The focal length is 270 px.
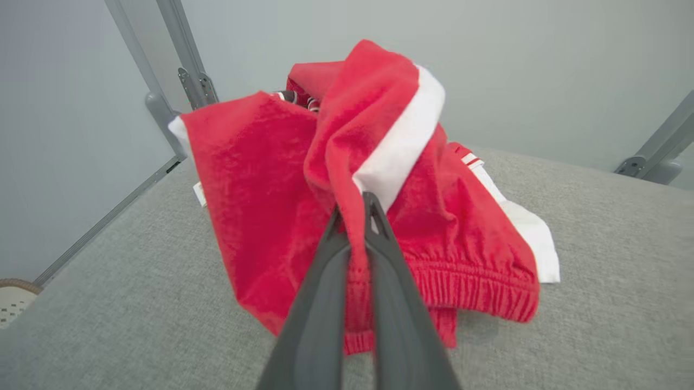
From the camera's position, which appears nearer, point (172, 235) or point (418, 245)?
point (418, 245)

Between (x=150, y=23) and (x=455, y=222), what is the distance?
0.722m

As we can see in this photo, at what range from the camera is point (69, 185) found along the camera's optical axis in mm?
459

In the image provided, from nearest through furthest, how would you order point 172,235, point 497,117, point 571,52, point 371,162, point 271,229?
1. point 371,162
2. point 271,229
3. point 172,235
4. point 571,52
5. point 497,117

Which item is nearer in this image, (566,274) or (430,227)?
(430,227)

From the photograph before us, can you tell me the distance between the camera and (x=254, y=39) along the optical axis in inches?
22.46

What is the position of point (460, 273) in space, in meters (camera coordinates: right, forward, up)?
(0.048, 0.110, -0.037)

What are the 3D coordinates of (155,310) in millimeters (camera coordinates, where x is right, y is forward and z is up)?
(-115, 156, -75)

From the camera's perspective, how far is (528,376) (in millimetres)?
125

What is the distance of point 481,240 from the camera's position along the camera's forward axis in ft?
0.373

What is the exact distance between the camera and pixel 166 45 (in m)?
0.592

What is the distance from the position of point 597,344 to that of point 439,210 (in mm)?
123

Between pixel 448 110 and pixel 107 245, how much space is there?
542 mm

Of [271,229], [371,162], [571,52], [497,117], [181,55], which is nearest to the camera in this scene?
[371,162]

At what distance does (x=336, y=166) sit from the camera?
0.316 feet

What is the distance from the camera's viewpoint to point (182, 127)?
12.2 centimetres

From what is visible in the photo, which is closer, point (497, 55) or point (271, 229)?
point (271, 229)

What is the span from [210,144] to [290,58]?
20.60 inches

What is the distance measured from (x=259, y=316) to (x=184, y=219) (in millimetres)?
117

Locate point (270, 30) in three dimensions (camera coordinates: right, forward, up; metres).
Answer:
(-0.158, 0.543, 0.324)

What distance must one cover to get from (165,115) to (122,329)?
1.925 ft

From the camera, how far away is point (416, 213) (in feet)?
0.364

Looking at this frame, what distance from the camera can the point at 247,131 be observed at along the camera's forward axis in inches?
4.95
